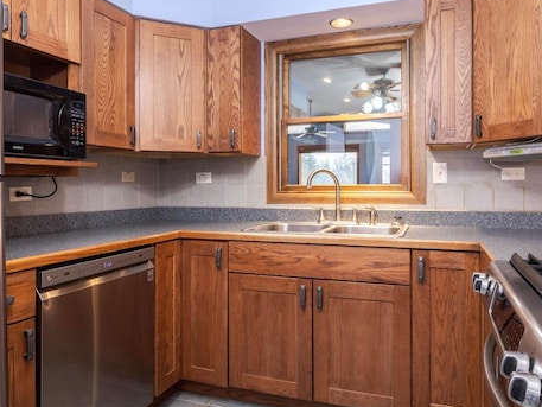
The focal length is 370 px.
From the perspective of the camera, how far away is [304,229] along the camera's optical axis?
2.31 metres

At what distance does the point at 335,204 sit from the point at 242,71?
99cm

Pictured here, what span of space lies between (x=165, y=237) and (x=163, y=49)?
3.59ft

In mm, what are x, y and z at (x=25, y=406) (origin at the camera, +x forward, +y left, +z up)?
(1359, 829, -686)

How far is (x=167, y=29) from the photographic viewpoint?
2.19 meters

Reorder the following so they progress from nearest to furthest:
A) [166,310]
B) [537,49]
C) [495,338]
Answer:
1. [495,338]
2. [537,49]
3. [166,310]

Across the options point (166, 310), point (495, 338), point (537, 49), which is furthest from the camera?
point (166, 310)

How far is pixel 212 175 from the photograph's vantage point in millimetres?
2661

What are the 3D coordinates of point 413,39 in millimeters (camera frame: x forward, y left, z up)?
(2171, -863, 991)

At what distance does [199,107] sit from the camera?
2.27 metres

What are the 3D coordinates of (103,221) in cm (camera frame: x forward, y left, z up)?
(237, 102, -11)

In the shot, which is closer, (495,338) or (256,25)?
(495,338)

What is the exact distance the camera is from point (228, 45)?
223 cm

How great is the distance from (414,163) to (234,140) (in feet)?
3.60

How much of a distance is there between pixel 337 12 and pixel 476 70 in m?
0.80

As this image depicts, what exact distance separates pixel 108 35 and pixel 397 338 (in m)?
2.08

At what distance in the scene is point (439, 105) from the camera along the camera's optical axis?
1817 mm

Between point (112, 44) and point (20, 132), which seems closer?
point (20, 132)

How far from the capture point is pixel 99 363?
5.30 ft

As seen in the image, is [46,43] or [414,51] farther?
[414,51]

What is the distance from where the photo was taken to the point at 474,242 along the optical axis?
156 centimetres

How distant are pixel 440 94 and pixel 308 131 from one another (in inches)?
36.3

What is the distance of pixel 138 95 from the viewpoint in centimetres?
213
